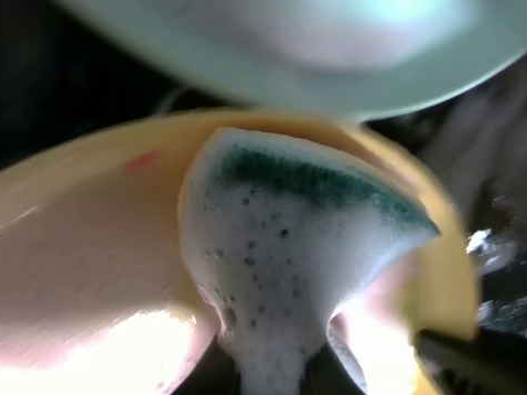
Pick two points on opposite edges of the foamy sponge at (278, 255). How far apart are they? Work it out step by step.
Real size: about 4.3 cm
Opposite edges: (186, 176), (337, 306)
Apparent size = sqrt((337 - 186)^2 + (306 - 176)^2) = 199 px
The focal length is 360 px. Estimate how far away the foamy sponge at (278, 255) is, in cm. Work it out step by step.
Depth = focal length * real size / apparent size = 360 * 4.3 / 199 = 7.8 cm
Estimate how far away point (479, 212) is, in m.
0.141
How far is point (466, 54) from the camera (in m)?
0.109
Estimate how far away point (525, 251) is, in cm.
16.2
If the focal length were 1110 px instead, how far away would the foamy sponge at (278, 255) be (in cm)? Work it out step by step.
Depth = focal length * real size / apparent size = 1110 * 4.3 / 199 = 24.0 cm
